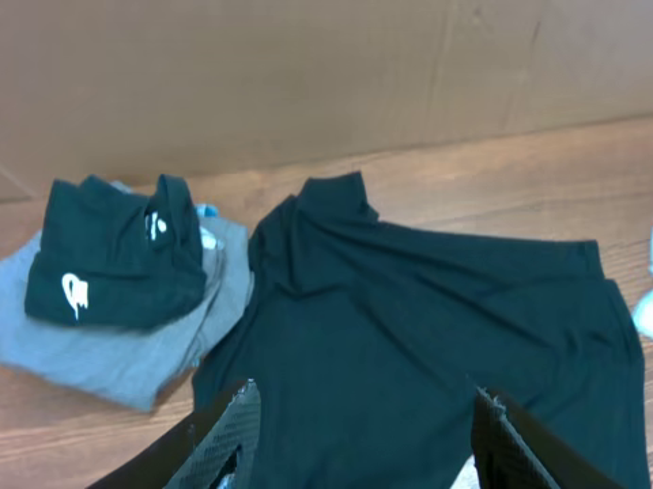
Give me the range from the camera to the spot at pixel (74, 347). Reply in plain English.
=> Measured from the camera, the spot at pixel (74, 347) is 50.8 cm away.
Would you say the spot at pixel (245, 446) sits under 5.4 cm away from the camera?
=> No
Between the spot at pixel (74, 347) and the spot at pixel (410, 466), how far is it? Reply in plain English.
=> From the spot at pixel (410, 466) to the spot at pixel (74, 347) it is 40.7 cm.
